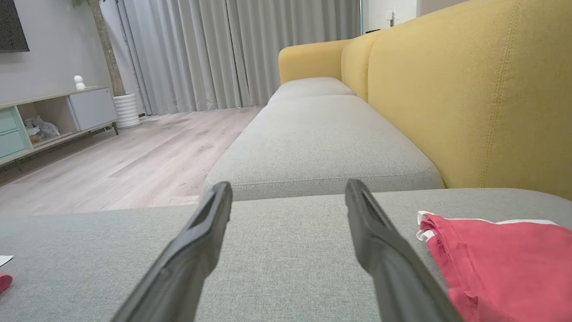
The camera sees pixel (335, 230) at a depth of 0.360 m.
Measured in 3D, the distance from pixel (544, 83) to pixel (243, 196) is 0.589 m.
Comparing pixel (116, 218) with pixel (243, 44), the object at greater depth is pixel (243, 44).
